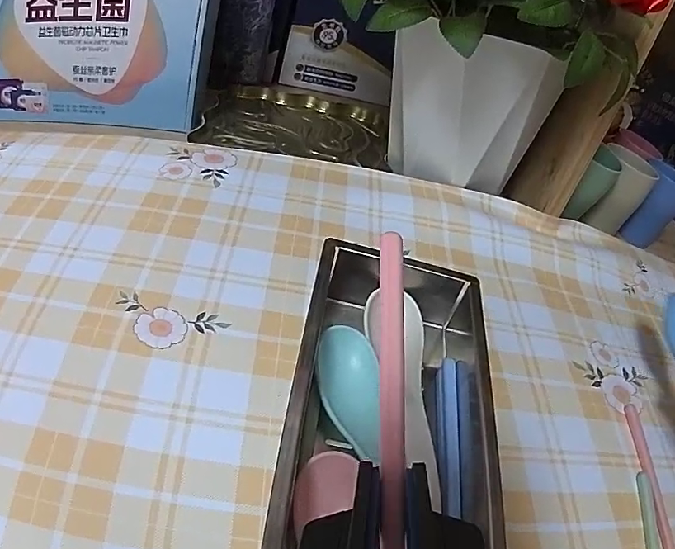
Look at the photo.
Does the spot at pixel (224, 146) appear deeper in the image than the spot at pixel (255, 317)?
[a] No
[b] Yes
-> [b] Yes
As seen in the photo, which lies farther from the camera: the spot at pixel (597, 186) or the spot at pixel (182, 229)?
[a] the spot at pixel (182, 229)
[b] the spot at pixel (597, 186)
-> [b] the spot at pixel (597, 186)
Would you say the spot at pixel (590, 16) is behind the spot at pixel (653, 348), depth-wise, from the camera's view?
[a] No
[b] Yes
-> [a] No
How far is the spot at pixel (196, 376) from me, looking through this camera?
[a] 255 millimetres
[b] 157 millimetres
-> [a] 255 millimetres
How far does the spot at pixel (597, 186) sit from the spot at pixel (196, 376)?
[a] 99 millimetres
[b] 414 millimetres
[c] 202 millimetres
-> [b] 414 millimetres
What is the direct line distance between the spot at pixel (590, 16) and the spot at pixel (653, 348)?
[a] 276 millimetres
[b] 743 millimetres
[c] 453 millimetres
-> [a] 276 millimetres
